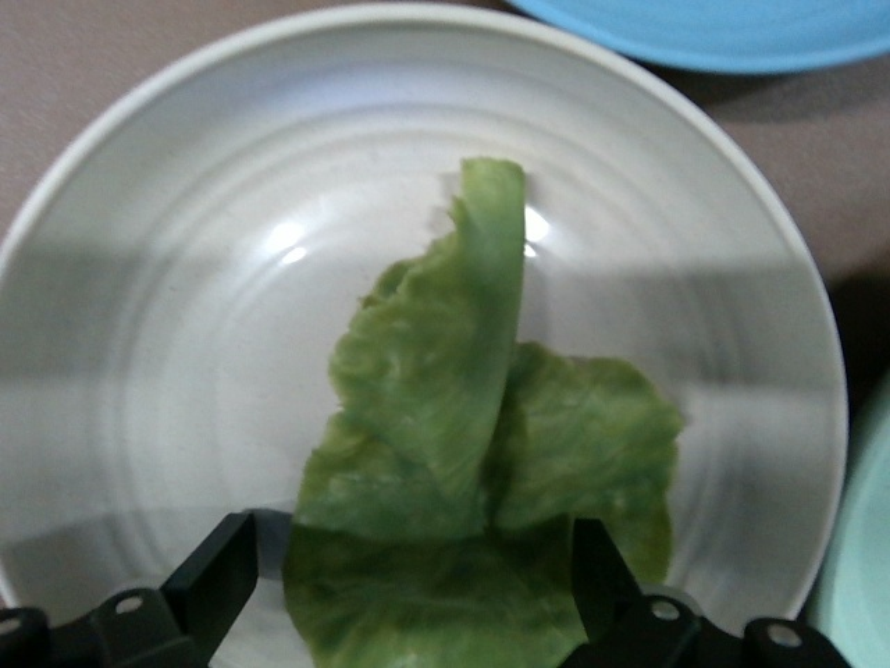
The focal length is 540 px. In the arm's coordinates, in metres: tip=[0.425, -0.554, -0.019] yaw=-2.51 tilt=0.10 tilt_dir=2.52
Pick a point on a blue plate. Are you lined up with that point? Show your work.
Blue plate: pixel (712, 35)
Where the gripper would land: (415, 543)
Error right in the image ≈ 0.071 m
Error up in the image ≈ 0.134 m
Image right, in the arm's axes = (cos(yaw), sin(yaw)) = (cos(-2.51), sin(-2.51)) = (-0.807, -0.590)
Image up, in the arm's axes = (-sin(yaw), cos(yaw)) = (0.590, -0.807)
Move = error right × image right + error up × image up = 0.071 × (-0.807, -0.590) + 0.134 × (0.590, -0.807) = (0.022, -0.150) m
New position = tip + move = (0.425, -0.554) + (0.022, -0.150) = (0.447, -0.704) m
Length of the move = √(0.022² + (-0.150)²) = 0.152 m
Lined up (within 0.02 m)? 0.152 ≥ 0.02, so no
